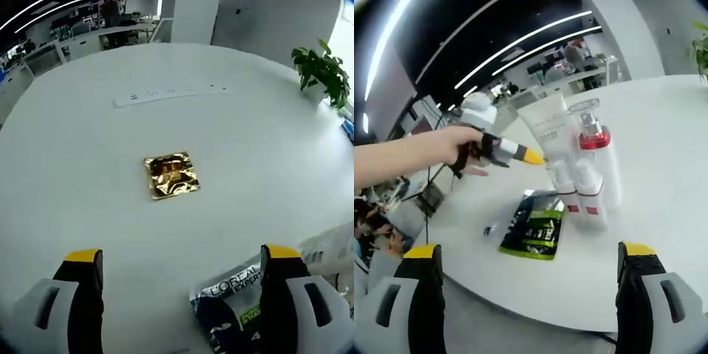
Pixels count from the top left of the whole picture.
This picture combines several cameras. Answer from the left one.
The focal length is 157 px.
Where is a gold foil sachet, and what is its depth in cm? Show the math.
Pixel: (171, 175)
Endpoints: (149, 179), (194, 169)
Size in pixels = sqrt((194 - 149)^2 + (179 - 169)^2) = 46 px
Real size ≈ 6.2 cm
Depth = focal length * real size / size in pixels = 157 * 6.2 / 46 = 21.2 cm
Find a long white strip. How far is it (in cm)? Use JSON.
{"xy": [170, 94], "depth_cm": 30.3}
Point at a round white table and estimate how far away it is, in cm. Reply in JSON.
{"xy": [52, 169], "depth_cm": 18.8}
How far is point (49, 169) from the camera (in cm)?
18.8
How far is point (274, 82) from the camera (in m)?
0.475
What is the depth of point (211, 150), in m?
0.235
